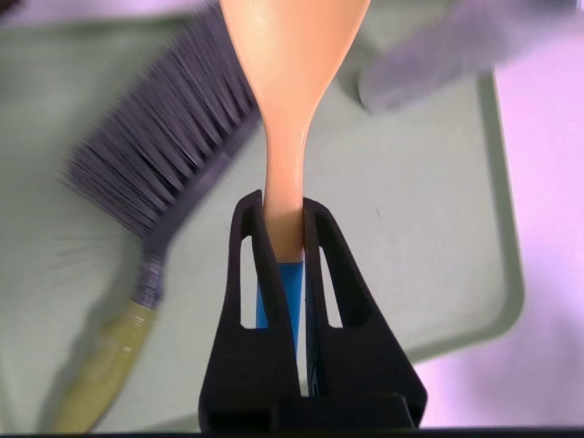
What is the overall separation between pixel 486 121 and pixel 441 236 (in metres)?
0.10

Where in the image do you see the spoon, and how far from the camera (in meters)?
(291, 91), 0.113 meters

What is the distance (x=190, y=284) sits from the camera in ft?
0.84

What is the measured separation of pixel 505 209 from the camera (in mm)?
330

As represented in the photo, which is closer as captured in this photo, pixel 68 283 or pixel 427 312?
pixel 68 283

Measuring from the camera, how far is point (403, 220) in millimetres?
304

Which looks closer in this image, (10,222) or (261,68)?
(261,68)

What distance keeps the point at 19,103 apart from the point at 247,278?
0.595 feet

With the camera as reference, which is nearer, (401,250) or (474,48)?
(474,48)

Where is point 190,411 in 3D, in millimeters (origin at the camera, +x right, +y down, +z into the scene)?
(-68, 129, 256)

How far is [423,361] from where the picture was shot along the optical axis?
1.014 ft

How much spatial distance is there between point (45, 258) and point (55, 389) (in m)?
0.08

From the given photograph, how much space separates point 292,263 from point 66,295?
185mm

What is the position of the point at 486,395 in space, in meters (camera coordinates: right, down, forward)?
(0.156, 0.142, 0.330)

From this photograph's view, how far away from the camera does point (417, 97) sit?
25.8 cm

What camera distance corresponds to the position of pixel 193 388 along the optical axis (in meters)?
0.26

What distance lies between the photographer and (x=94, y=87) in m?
0.24

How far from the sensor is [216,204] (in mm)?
261
